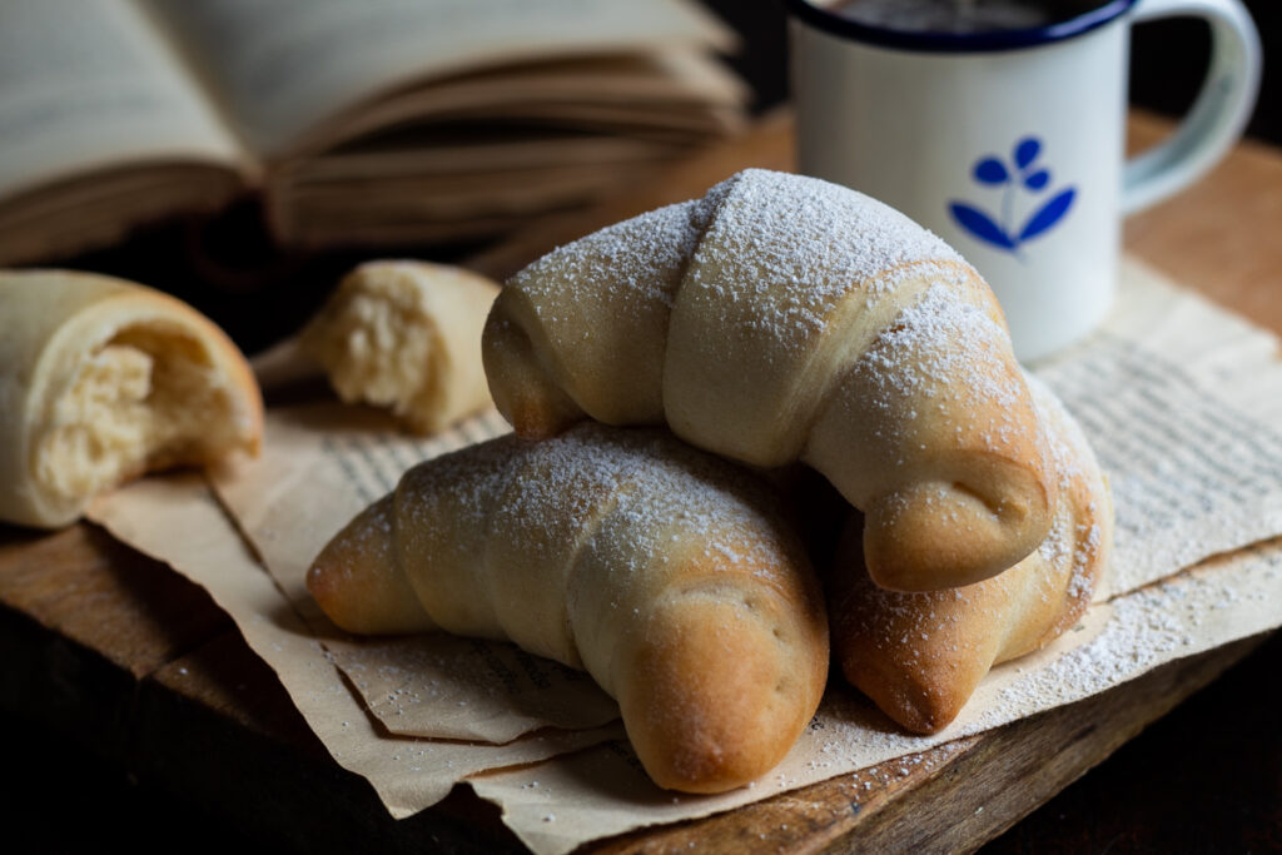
> What is the depth value of the croissant @ column 795, row 362, in mm?
458
> What is the depth value of point column 247, row 308, in mm?
766
> What is the depth value of the torn bread piece @ column 407, row 341, in mm?
605
> What is the depth value of point column 1063, row 55, in mm?
581
> What is the depth value of point column 538, row 558, in mm?
484
